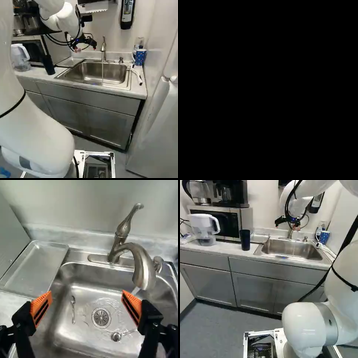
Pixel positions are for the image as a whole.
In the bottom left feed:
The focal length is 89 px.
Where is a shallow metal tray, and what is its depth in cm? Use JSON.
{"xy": [32, 270], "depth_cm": 44.4}
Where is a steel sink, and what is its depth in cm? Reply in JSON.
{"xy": [82, 340], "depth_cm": 46.6}
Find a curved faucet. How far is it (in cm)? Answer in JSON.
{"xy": [142, 263], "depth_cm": 21.0}
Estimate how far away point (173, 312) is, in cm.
35.0
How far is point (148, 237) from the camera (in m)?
0.42
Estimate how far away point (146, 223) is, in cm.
38.2
